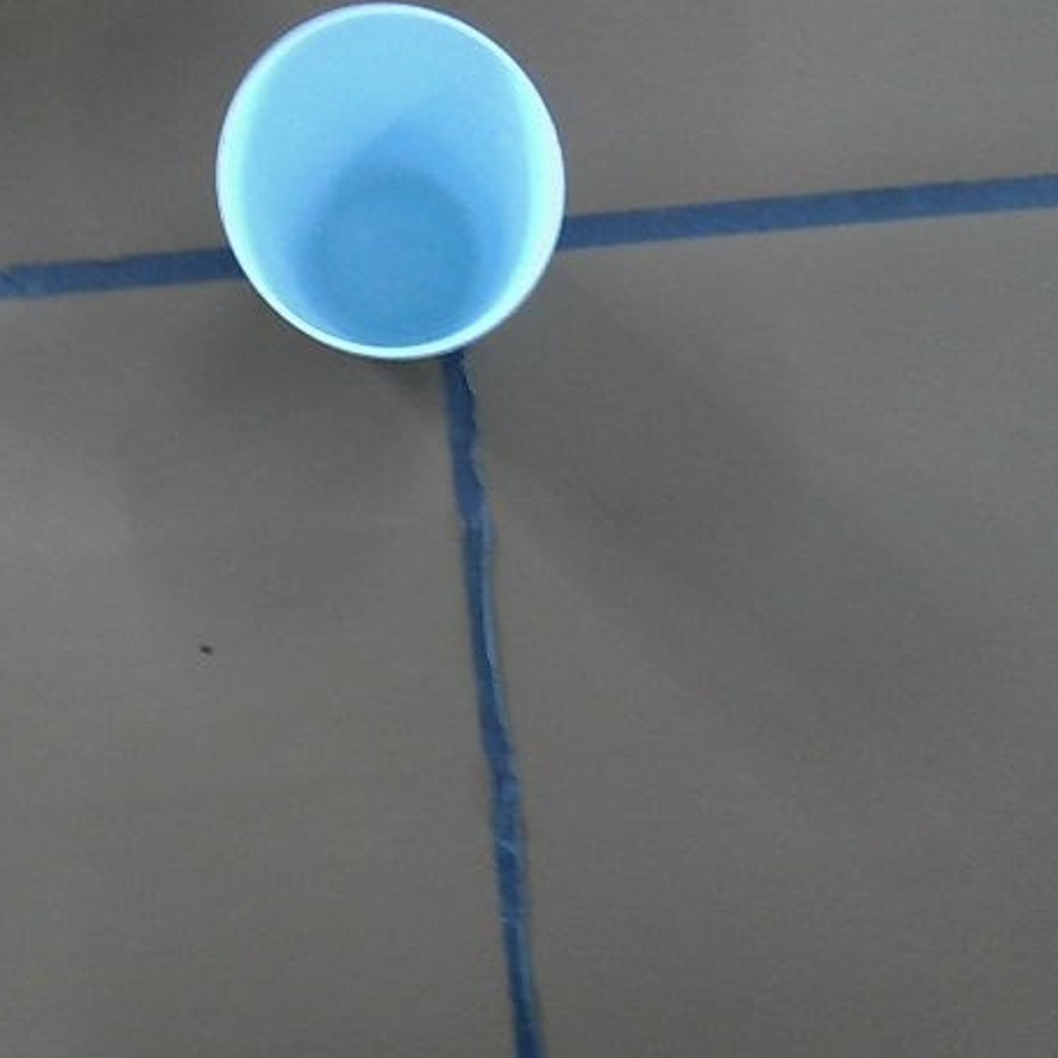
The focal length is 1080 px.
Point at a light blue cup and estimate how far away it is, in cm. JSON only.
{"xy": [388, 165], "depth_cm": 30.9}
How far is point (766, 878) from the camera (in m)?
0.324
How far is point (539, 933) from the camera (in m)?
0.324
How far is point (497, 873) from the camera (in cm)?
32.4
